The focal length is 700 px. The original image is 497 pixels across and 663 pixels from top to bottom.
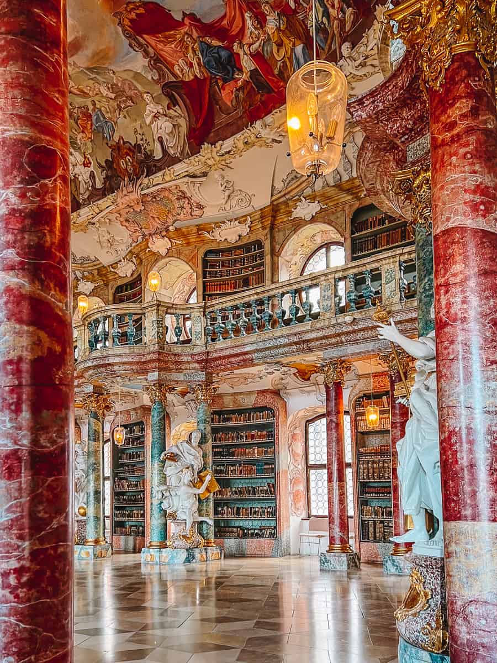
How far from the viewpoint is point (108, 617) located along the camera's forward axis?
9.09 m

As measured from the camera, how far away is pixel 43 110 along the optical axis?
427cm

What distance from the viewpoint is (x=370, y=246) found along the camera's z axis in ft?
53.5

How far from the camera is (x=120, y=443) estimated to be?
1803 cm

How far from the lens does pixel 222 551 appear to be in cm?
1709

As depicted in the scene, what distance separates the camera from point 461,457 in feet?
15.1

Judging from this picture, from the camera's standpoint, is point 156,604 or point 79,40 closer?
point 156,604

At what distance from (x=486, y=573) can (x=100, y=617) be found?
6.20 meters

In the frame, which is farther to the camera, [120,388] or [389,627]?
[120,388]

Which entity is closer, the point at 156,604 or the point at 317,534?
the point at 156,604

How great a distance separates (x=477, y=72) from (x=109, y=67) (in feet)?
44.0

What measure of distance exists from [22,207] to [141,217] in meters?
15.8

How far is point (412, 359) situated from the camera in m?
13.0

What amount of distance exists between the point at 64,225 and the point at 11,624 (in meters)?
2.28

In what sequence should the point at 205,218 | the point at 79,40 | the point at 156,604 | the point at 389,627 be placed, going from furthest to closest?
the point at 205,218 > the point at 79,40 > the point at 156,604 > the point at 389,627

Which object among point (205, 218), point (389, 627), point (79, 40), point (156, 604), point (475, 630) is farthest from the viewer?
point (205, 218)

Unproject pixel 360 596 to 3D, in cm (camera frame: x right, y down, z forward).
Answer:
(164, 389, 1030)

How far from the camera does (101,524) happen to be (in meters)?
18.9

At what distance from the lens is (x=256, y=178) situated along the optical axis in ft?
58.0

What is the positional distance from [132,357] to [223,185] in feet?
16.3

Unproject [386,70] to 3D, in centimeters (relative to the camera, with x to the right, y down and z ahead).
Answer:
(204, -385, 1037)

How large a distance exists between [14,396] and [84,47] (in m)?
14.1

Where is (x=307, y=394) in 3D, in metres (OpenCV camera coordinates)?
(1.56, 1.66, 18.53)
